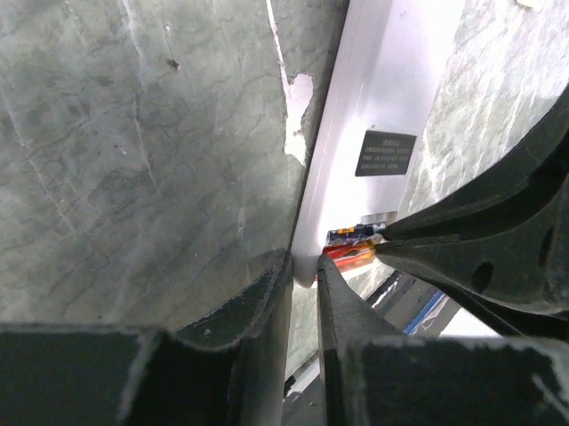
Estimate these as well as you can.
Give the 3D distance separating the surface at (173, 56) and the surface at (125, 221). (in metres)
approx. 0.045 m

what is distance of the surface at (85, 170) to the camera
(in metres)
approx. 0.096 m

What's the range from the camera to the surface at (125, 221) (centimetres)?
approx. 10.7 cm

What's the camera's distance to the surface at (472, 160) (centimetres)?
approx. 25.1 cm

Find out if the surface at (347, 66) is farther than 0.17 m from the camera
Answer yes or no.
no

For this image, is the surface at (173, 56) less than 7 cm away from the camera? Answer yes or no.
no

